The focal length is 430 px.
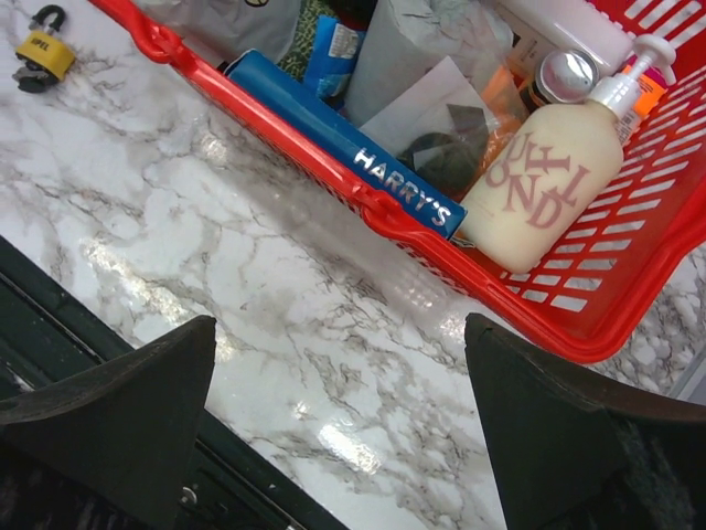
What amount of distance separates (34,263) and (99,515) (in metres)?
0.497

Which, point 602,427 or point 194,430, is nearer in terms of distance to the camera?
point 602,427

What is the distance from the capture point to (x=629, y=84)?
307mm

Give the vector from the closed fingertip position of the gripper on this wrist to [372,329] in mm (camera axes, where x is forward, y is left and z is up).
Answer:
(316, -24, -47)

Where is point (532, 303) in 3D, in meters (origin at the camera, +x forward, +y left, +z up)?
(0.320, -0.131, -0.027)

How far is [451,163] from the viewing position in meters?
0.360

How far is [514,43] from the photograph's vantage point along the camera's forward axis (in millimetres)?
410

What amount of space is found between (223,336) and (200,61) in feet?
0.970

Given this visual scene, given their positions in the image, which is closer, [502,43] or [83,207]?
[502,43]

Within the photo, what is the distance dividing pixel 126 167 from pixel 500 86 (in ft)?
1.307

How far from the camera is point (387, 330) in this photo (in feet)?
1.526

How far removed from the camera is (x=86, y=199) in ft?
1.565

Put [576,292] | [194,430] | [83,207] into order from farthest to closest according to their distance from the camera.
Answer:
[83,207]
[576,292]
[194,430]

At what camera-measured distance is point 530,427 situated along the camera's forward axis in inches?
3.67

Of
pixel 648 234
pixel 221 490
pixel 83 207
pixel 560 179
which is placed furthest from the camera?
pixel 83 207

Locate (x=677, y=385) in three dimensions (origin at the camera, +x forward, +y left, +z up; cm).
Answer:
(46.2, -34.7, -12.8)

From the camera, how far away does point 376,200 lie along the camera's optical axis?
0.754 ft

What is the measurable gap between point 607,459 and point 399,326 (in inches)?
15.85

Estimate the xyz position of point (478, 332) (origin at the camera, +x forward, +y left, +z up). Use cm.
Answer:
(13.1, -3.7, -2.0)

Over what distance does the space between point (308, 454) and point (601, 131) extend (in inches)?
15.62

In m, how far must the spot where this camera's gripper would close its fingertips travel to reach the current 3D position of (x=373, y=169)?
0.166

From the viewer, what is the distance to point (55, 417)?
0.070 m

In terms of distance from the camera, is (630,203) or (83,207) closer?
(630,203)

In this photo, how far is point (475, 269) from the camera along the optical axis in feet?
0.753

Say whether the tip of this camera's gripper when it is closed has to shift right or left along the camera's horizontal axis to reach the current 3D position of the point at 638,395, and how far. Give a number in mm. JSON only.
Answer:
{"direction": "right", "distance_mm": 57}

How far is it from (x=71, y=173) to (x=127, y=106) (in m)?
0.098

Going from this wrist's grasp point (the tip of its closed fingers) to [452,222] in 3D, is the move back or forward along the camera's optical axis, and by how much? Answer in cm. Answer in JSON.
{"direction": "forward", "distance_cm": 14.0}
